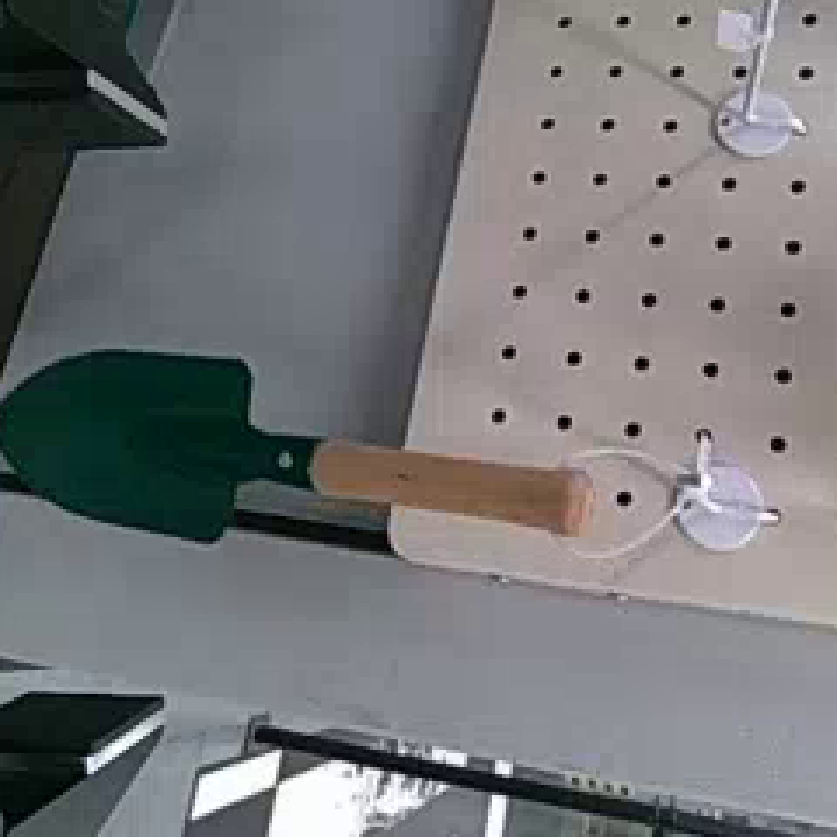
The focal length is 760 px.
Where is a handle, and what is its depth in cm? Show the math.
Location: (538, 496)
Opposite edges: (310, 471), (591, 506)
Size in pixels = sqrt((591 - 310)^2 + (506 - 471)^2) = 283 px
True size ≈ 8.5 cm
Distance from the camera = focal length * true size / size in pixels = 760 * 8.5 / 283 = 22.8 cm
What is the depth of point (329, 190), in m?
0.406
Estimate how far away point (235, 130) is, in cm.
42.8
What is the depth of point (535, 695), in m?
0.322
